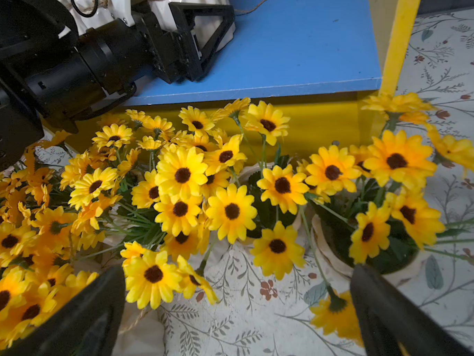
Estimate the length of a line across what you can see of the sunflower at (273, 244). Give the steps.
Physical span ~ 3.4 cm
Edges: (264, 229), (289, 271)
Apparent span = sqrt((289 - 264)**2 + (271 - 229)**2) = 49 px
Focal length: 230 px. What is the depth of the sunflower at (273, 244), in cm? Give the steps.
Depth = focal length * physical span / apparent span = 230 * 3.4 / 49 = 16.0 cm
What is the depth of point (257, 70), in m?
0.243
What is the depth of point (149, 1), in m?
0.248
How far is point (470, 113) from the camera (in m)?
0.300
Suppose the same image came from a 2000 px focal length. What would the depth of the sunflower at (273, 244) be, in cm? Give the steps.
Depth = focal length * physical span / apparent span = 2000 * 3.4 / 49 = 138.8 cm
